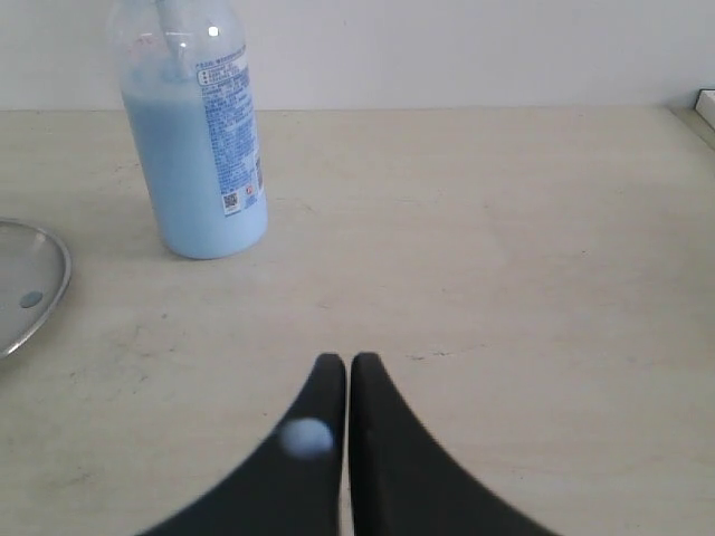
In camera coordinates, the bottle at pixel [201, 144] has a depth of 14.3 in.
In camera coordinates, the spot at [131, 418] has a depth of 12.2 in.
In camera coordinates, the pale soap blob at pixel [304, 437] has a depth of 3.2 in.
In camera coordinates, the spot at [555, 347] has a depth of 13.6 in.
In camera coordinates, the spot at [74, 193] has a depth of 20.2 in.
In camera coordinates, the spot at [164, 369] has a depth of 13.3 in.
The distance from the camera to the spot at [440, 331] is 14.1 in.
